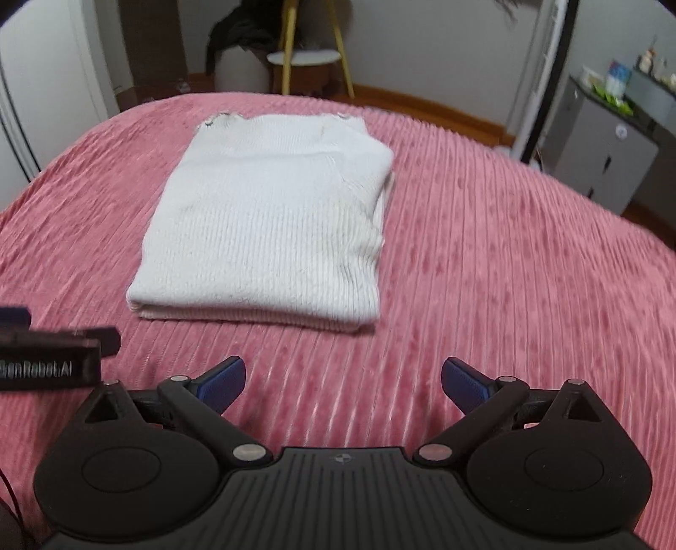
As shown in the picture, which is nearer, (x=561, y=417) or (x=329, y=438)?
(x=561, y=417)

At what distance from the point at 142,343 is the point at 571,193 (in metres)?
0.54

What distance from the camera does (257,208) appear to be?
0.802ft

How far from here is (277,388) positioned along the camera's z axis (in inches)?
8.10

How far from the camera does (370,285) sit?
0.22 metres

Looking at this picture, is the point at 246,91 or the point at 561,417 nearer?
the point at 561,417

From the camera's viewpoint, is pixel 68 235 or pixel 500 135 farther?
pixel 500 135

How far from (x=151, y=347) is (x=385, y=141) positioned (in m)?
0.36

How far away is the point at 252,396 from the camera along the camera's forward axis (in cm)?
20.1

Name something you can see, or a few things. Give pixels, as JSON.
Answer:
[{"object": "grey cabinet", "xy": [604, 156]}]

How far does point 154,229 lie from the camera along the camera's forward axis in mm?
237

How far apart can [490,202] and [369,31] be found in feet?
5.35

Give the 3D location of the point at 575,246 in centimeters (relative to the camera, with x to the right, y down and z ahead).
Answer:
(26.5, -4.4, 27.8)

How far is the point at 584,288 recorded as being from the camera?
0.24 m

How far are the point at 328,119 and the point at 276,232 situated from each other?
7.82 inches

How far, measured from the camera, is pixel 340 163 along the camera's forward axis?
0.940ft

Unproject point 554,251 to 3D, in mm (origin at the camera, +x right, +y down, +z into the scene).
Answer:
(227, -35, 273)

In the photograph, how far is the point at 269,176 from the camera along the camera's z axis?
26.7 cm
